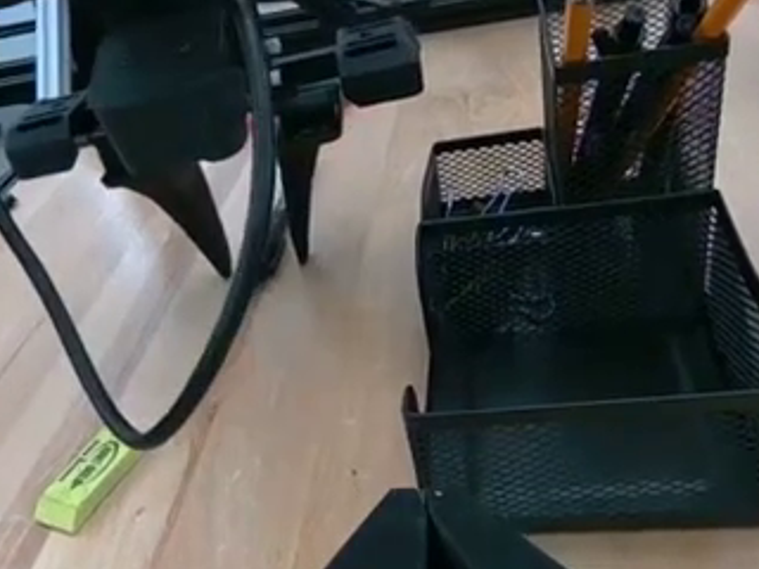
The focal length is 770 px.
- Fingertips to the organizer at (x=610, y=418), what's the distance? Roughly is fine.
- Measured from the fingertips, the organizer at (x=610, y=418) is 104 mm away.
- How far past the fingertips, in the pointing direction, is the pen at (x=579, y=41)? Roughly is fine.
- Only counting the approach direction, the pen at (x=579, y=41) is forward of the fingertip plane by 151 mm.
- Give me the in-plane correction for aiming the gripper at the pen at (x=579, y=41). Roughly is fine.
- To line the gripper up with the pen at (x=579, y=41), it should move 59 mm to the right and 72 mm up.
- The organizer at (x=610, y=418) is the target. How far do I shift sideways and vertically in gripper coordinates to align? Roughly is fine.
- The sideways and vertical offset from the gripper's axis to the organizer at (x=610, y=418) is 58 mm to the right and 21 mm down.
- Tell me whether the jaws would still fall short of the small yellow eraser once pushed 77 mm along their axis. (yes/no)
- yes
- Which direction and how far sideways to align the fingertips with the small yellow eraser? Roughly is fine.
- I need to move sideways to line up with the small yellow eraser, and the move is 99 mm to the left.
